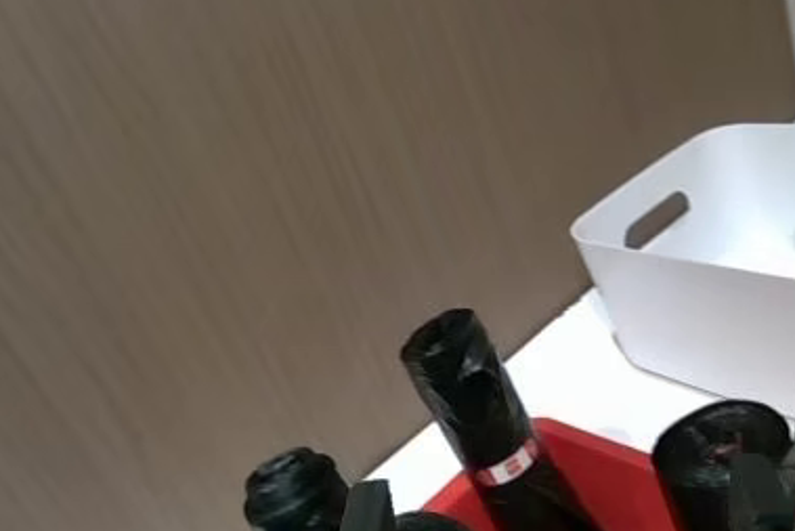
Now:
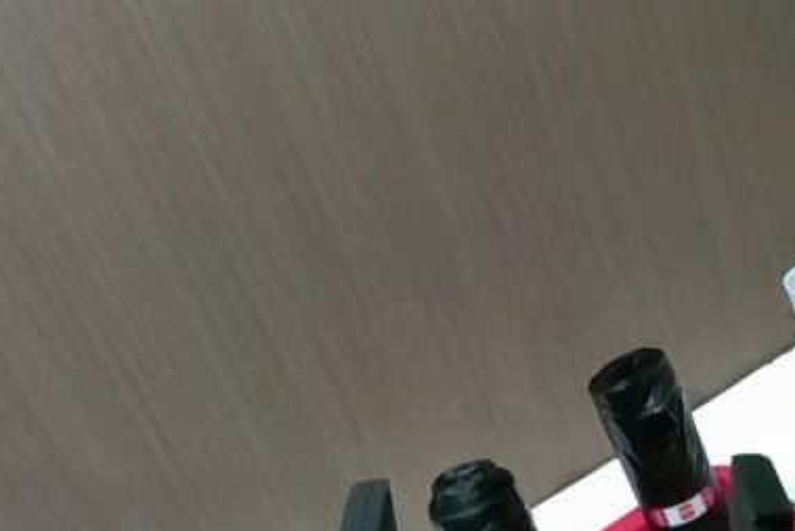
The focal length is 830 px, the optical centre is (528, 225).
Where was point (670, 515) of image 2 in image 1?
[496, 473]
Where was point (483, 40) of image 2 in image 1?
out of view
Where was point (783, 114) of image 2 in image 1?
[554, 69]
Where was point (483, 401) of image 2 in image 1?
[278, 390]
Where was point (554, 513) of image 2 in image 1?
hidden
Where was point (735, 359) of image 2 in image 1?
[528, 314]
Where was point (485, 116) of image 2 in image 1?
[252, 82]
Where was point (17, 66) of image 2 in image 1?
out of view
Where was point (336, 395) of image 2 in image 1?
[108, 406]
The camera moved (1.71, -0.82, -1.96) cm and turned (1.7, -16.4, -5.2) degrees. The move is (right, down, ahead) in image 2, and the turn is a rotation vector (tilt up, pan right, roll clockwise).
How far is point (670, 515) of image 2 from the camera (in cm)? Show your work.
Same point in image 1: (496, 473)
Lens distortion: small
With the camera's turn undone = (496, 473) rotated by (-1.7, 16.4, 5.2) degrees = (714, 514)
Shift in x = 714 − 670 = 44 px
Pixels from centre = 714 − 528 = 186 px
Depth = (focal length × move right − pixels from centre × move ahead) ÷ shift = (830 × 1.71 − 186 × (-1.96)) ÷ 44 = (1419.3 − (-364.56)) ÷ 44 = 1783.86 ÷ 44 = 40.5 cm
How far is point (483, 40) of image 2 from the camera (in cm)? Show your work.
Same point in image 1: out of view, so can't triangulate
Depth ≈ 55.3 cm
